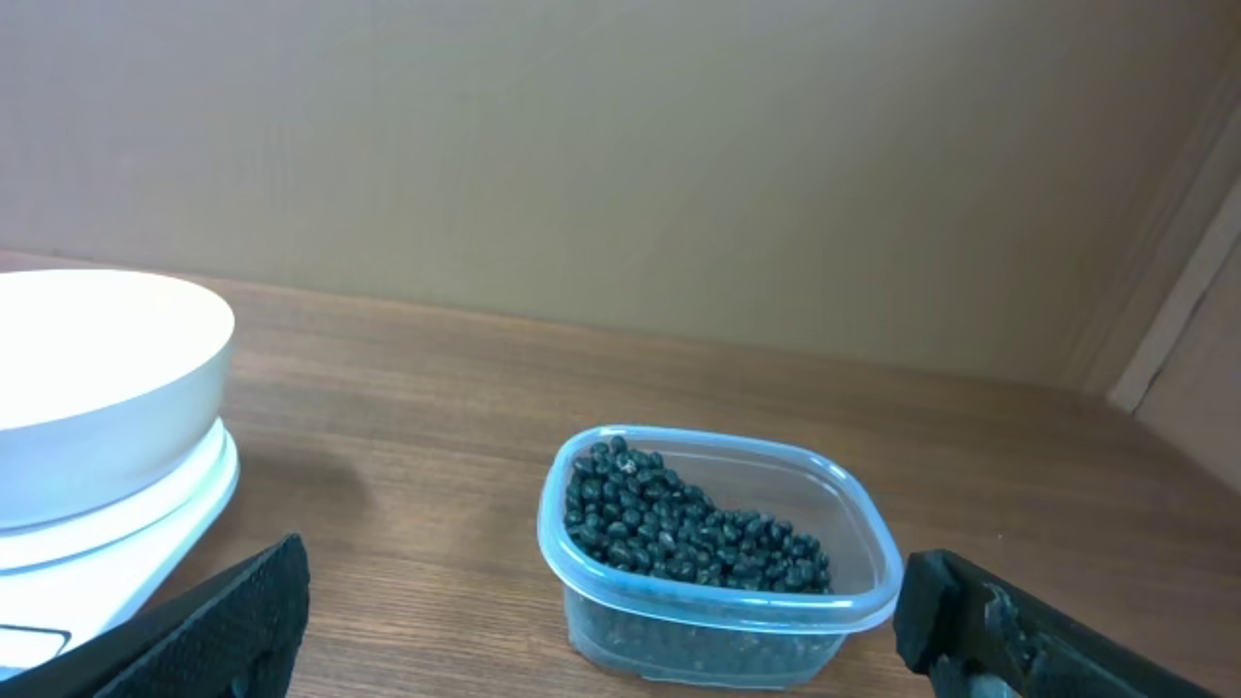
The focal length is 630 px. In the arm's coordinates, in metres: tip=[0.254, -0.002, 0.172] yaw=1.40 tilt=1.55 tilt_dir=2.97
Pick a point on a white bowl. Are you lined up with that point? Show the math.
White bowl: at (113, 336)
Going straight down, the gripper lands: below the picture
Error right in the picture ~ -0.276 m
Error up in the picture ~ 0.252 m
Picture right, in the arm's axes = (cos(yaw), sin(yaw)) = (cos(1.40), sin(1.40)) = (0.170, 0.985)
Picture up, in the arm's axes = (-sin(yaw), cos(yaw)) = (-0.985, 0.170)
Move = error right * picture right + error up * picture up = -0.276 * (0.170, 0.985) + 0.252 * (-0.985, 0.170) = (-0.295, -0.229) m
New position = tip + move = (0.254, -0.002) + (-0.295, -0.229) = (-0.041, -0.231) m
Length of the move = sqrt((-0.295)**2 + (-0.229)**2) = 0.373 m
Lined up (within 0.02 m)? 0.373 >= 0.02, so no
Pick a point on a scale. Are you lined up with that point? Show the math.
Scale: at (88, 563)
Going straight down, the gripper lands: below the picture
Error right in the picture ~ -0.211 m
Error up in the picture ~ 0.133 m
Picture right, in the arm's axes = (cos(yaw), sin(yaw)) = (cos(1.40), sin(1.40)) = (0.170, 0.985)
Picture up, in the arm's axes = (-sin(yaw), cos(yaw)) = (-0.985, 0.170)
Move = error right * picture right + error up * picture up = -0.211 * (0.170, 0.985) + 0.133 * (-0.985, 0.170) = (-0.167, -0.185) m
New position = tip + move = (0.254, -0.002) + (-0.167, -0.185) = (0.087, -0.187) m
Length of the move = sqrt((-0.167)**2 + (-0.185)**2) = 0.249 m
Lined up (within 0.02 m)? 0.249 >= 0.02, so no
